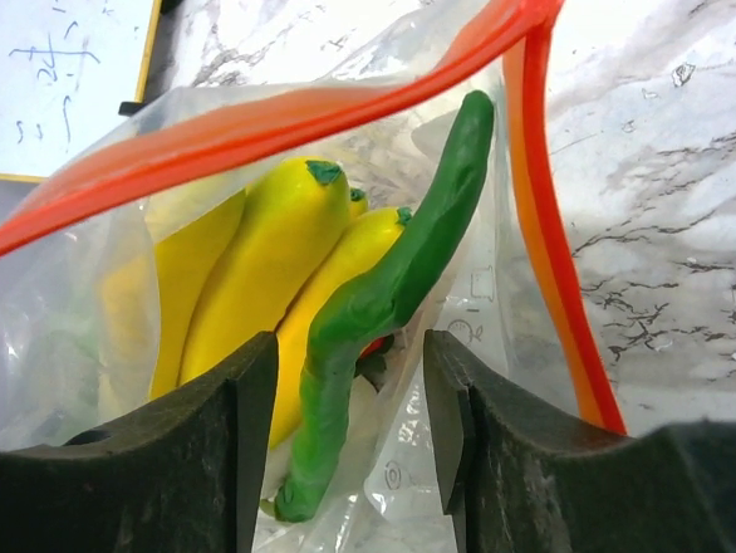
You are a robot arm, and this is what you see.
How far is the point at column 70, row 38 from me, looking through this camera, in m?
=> 0.516 meters.
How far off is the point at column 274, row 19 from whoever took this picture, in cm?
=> 39.0 centimeters.
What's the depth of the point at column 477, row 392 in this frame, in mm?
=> 94 millimeters.
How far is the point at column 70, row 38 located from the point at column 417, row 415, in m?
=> 0.540 meters.
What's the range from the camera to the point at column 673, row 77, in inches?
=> 7.2 inches.
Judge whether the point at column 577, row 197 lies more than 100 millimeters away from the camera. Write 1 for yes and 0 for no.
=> 1
